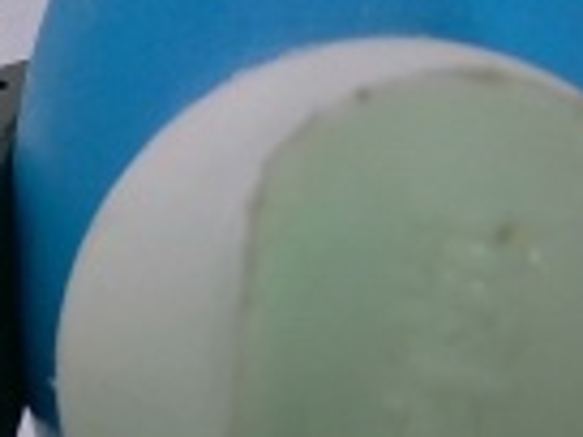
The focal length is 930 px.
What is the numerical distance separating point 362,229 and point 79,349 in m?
0.022

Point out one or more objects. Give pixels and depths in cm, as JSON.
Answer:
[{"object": "white cap", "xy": [405, 336], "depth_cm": 6.1}]

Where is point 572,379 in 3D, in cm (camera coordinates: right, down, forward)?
(1.8, 1.0, 6.3)

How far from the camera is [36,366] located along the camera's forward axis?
0.293 feet

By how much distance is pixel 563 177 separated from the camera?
0.063 metres

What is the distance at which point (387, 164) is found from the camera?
0.061 meters

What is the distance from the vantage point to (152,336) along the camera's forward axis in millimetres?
64

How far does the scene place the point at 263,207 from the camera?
2.40 inches

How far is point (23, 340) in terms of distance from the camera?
0.296ft

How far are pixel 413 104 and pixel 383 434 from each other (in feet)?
0.069

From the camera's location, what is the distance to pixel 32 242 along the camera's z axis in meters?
0.086

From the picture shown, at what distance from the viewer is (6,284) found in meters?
0.088

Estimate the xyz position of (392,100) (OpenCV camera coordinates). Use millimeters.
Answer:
(7, -8, 62)
